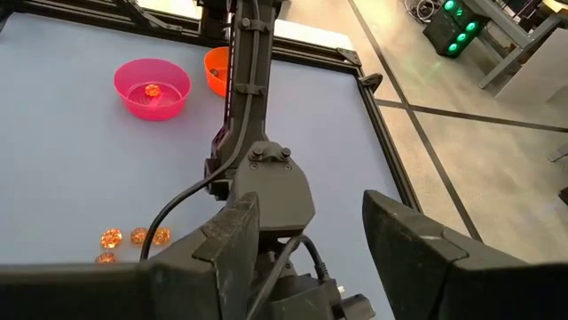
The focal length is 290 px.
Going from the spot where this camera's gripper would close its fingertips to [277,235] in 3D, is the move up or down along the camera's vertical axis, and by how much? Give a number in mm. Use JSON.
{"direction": "down", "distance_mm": 33}

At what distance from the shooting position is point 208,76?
53.3 centimetres

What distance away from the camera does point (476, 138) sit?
7.702ft

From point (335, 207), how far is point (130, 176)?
315 mm

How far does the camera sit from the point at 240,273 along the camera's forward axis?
80mm

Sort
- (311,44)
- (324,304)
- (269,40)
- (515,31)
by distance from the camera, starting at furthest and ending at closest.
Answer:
(515,31) > (311,44) > (269,40) > (324,304)

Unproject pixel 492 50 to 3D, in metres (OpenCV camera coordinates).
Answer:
(2.187, -1.151, 2.986)

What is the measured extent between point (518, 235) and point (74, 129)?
93.03 inches

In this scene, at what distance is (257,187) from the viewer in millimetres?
204

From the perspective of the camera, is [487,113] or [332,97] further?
[487,113]

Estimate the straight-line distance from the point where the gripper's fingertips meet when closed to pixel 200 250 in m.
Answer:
0.053

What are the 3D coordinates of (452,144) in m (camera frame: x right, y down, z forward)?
(1.296, -0.125, 2.196)

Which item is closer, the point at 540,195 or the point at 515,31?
the point at 540,195

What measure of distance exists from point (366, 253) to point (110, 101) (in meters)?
0.479

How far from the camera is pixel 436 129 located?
2.247 metres

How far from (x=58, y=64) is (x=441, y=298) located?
62.2cm

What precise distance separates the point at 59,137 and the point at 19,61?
17.3cm

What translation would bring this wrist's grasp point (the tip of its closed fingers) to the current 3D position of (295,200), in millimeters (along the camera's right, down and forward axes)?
(-1, 10, 98)

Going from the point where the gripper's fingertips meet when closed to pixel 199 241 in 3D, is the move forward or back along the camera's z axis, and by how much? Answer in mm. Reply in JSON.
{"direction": "back", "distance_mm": 40}

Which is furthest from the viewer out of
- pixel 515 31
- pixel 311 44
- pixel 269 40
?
pixel 515 31

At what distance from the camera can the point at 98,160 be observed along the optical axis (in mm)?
409

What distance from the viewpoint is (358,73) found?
725 mm

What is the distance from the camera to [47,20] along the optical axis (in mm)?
534

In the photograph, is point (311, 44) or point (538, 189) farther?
point (538, 189)

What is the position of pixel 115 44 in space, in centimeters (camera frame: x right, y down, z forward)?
(-31.9, -22.2, 55.0)

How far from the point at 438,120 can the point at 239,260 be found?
2615 mm

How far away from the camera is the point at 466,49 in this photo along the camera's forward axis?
10.885ft
